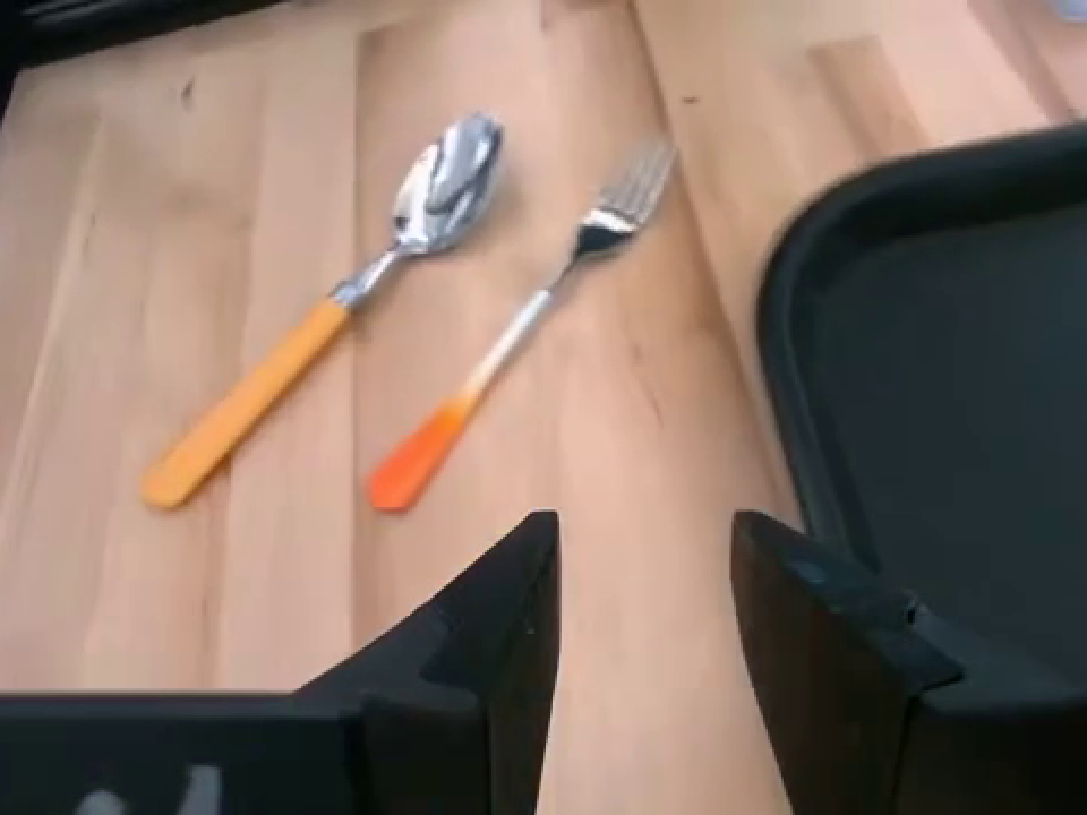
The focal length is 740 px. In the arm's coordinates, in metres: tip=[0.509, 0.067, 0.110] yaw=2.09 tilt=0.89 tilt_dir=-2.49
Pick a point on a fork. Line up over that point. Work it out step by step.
Fork: at (481, 385)
Going straight down, the gripper lands at: (691, 667)
Gap right in the picture ≈ -0.065 m
Gap up in the picture ≈ 0.095 m
Picture right, in the arm's axes = (cos(yaw), sin(yaw)) = (cos(2.09), sin(2.09)) = (-0.496, 0.868)
Picture up, in the arm's axes = (-sin(yaw), cos(yaw)) = (-0.868, -0.496)
Move = gap right × picture right + gap up × picture up = -0.065 × (-0.496, 0.868) + 0.095 × (-0.868, -0.496) = (-0.050, -0.104) m
New position = tip + move = (0.509, 0.067) + (-0.050, -0.104) = (0.459, -0.037) m
Distance to move = √((-0.050)² + (-0.104)²) = 0.115 m
Lined up before the move (within 0.02 m)? 0.115 ≥ 0.02, so no
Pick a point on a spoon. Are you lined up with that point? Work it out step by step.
Spoon: at (320, 340)
Going straight down, the gripper lands at: (691, 667)
Gap right in the picture ≈ -0.126 m
Gap up in the picture ≈ 0.116 m
Picture right, in the arm's axes = (cos(yaw), sin(yaw)) = (cos(2.09), sin(2.09)) = (-0.496, 0.868)
Picture up, in the arm's axes = (-sin(yaw), cos(yaw)) = (-0.868, -0.496)
Move = gap right × picture right + gap up × picture up = -0.126 × (-0.496, 0.868) + 0.116 × (-0.868, -0.496) = (-0.038, -0.167) m
New position = tip + move = (0.509, 0.067) + (-0.038, -0.167) = (0.471, -0.100) m
Distance to move = √((-0.038)² + (-0.167)²) = 0.171 m
Lined up (within 0.02 m)? 0.171 ≥ 0.02, so no
